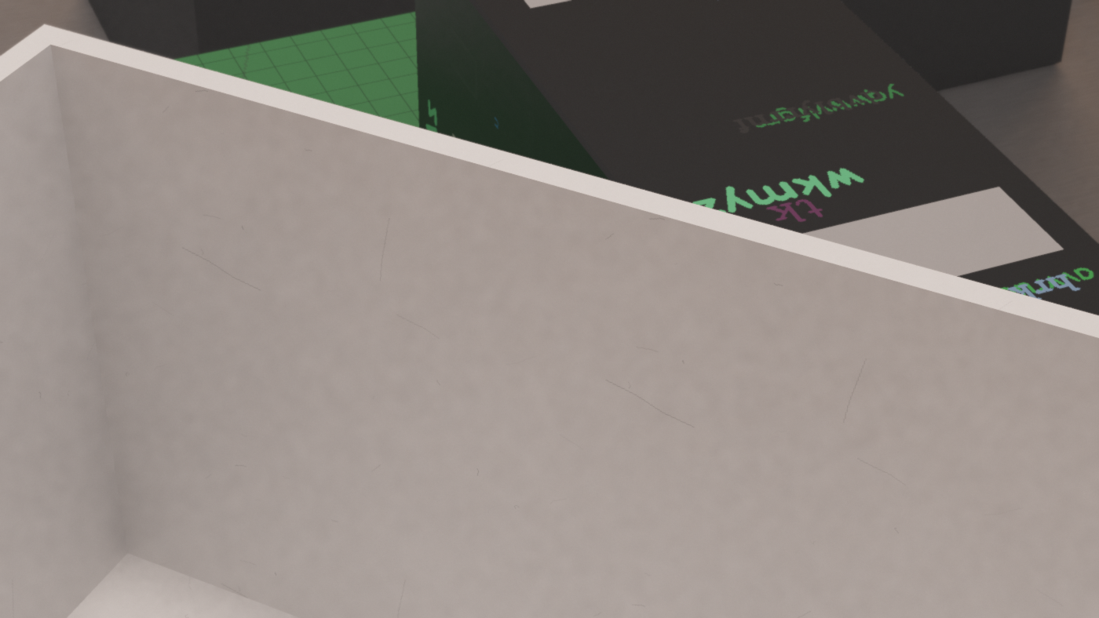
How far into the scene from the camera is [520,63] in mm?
451

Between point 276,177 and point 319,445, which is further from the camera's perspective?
point 319,445

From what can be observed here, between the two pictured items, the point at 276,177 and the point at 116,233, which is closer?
the point at 276,177

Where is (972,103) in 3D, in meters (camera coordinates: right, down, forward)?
(0.376, -0.183, 1.895)

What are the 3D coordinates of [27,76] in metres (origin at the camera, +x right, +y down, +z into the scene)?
(-0.087, -0.039, 0.353)

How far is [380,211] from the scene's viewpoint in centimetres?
34.4

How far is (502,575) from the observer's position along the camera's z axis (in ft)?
1.245

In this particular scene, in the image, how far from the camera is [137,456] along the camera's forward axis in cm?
40.8

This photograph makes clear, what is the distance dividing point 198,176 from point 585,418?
7.7 centimetres

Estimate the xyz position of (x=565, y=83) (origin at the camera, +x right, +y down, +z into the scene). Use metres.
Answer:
(0.003, -0.047, 0.443)

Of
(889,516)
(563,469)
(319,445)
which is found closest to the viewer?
(889,516)

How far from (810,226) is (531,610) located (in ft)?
0.295

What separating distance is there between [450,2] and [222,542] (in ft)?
0.469

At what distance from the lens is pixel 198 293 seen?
375 mm

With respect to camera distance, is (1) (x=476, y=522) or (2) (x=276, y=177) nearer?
(2) (x=276, y=177)

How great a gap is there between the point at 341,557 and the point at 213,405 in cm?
3.7

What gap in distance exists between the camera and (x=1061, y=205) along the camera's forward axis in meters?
1.767

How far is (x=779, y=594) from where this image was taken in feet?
1.151

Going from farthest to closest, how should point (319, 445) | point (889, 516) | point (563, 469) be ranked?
point (319, 445)
point (563, 469)
point (889, 516)

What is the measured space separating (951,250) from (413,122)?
20.6 centimetres

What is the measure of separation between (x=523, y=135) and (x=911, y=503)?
0.160 m

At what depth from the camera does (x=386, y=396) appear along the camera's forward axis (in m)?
0.367

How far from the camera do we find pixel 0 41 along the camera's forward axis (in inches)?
77.39
